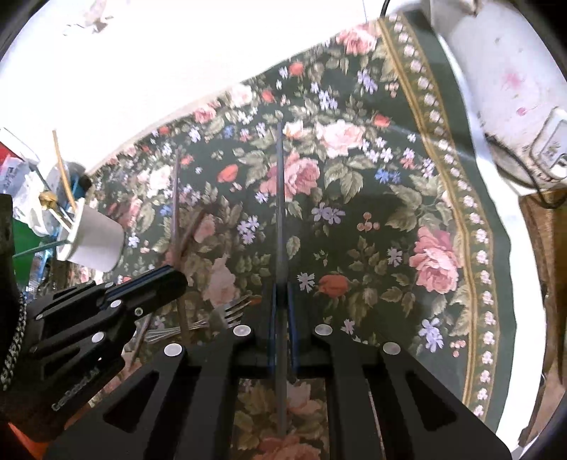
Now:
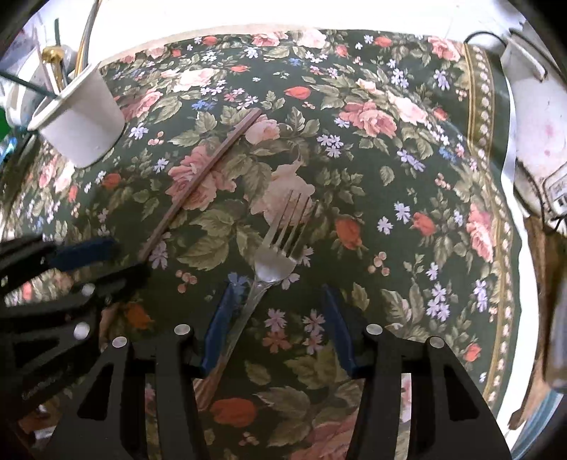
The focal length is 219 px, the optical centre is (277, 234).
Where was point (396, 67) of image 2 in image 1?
[320, 90]
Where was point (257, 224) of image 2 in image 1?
[207, 307]
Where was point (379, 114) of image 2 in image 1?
[301, 165]
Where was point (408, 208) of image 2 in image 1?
[313, 275]
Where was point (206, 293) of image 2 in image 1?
hidden
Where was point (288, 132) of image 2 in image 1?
[219, 226]
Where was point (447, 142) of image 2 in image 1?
[389, 157]
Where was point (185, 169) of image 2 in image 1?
hidden
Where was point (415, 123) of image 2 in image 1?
[346, 152]
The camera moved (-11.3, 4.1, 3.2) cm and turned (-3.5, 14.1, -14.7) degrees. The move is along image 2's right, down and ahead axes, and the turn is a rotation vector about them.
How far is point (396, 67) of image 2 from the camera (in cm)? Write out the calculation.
Same point in image 1: (320, 90)
Lens distortion: too large to triangulate
Depth by eye ≈ 19.3 cm
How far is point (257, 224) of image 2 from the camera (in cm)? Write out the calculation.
Same point in image 1: (207, 307)
Lens distortion: too large to triangulate
Depth by eye ≈ 14.1 cm
